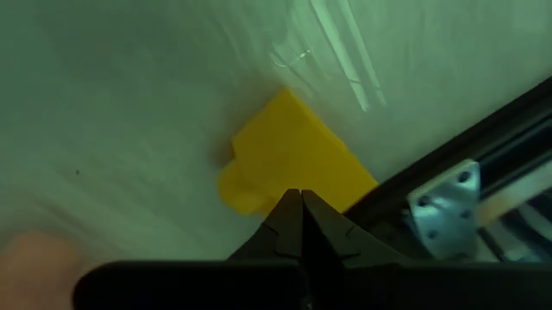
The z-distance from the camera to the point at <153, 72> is 11.0 centimeters.
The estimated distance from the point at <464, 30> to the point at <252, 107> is 11.5 centimeters.
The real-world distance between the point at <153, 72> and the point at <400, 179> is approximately 16.7 centimeters.
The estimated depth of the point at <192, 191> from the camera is 15.3 centimeters.
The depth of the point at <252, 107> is 13.3 centimeters.
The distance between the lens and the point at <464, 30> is 14.1 centimeters.
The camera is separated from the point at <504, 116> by 18.5 centimeters.
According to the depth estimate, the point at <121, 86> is 11.0 centimeters from the camera.
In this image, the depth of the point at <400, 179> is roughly 19.4 centimeters.
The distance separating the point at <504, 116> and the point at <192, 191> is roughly 20.7 centimeters.
